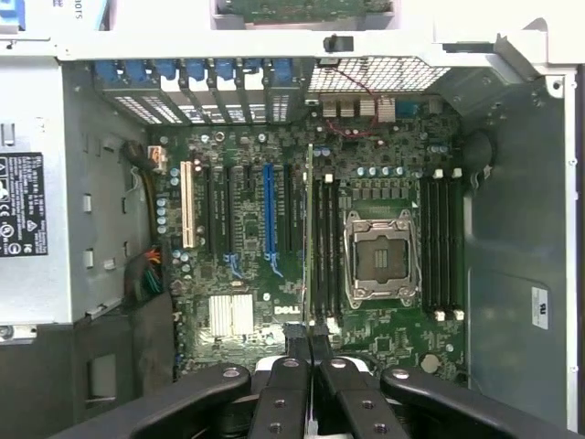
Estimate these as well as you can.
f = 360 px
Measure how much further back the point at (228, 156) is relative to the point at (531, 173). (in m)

0.095

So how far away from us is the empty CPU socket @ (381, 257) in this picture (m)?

0.379

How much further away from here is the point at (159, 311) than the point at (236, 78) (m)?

0.054

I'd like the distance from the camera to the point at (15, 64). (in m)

0.219

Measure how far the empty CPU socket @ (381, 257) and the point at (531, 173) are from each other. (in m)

0.156

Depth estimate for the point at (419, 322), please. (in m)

0.385

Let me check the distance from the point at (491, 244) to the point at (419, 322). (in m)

0.110

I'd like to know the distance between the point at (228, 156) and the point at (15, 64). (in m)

0.187

